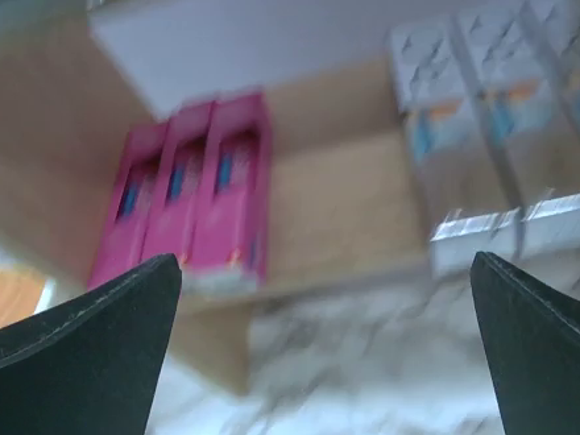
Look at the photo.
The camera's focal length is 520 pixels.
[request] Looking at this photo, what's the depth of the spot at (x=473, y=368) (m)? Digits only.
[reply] 0.468
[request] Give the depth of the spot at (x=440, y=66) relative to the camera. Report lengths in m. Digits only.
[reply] 0.339
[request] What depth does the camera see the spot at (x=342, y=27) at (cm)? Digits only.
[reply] 56.5
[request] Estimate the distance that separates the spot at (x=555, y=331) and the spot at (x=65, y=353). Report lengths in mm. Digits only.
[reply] 86
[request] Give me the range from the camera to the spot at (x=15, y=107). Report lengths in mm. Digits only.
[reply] 330
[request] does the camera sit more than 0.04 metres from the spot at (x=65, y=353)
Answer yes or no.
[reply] Yes
